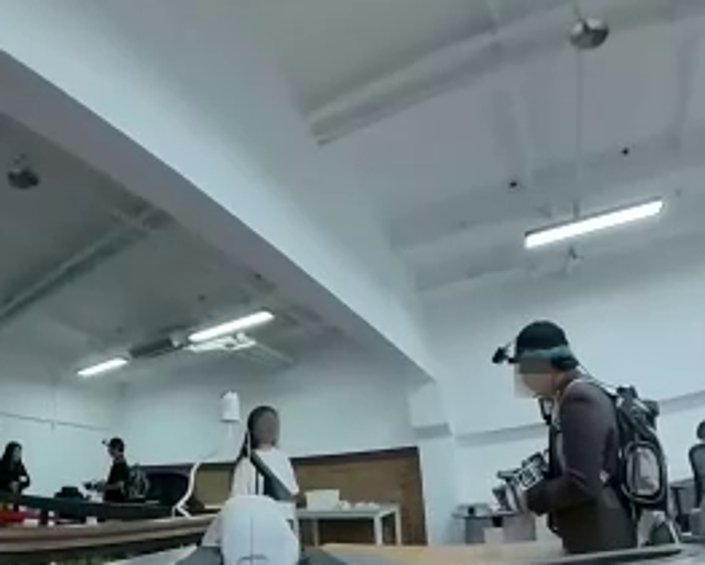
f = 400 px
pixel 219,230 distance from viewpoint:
182 centimetres
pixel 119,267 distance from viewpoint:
426 centimetres
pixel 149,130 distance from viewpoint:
138 centimetres
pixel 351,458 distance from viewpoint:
521 centimetres
